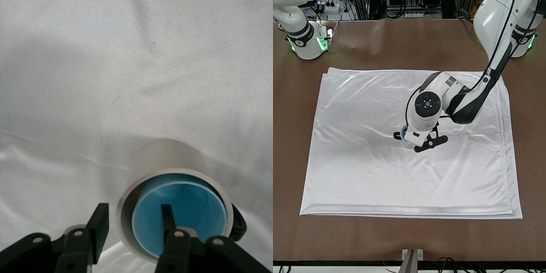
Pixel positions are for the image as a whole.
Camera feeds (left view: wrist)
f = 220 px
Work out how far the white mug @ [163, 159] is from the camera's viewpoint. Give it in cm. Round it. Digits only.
19
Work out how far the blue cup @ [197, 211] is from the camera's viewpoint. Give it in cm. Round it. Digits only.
21
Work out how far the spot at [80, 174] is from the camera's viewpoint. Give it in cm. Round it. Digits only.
26
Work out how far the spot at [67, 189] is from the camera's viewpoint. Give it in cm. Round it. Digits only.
27
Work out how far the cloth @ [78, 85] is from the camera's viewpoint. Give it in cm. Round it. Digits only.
23
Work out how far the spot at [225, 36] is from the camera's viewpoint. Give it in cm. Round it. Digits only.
21
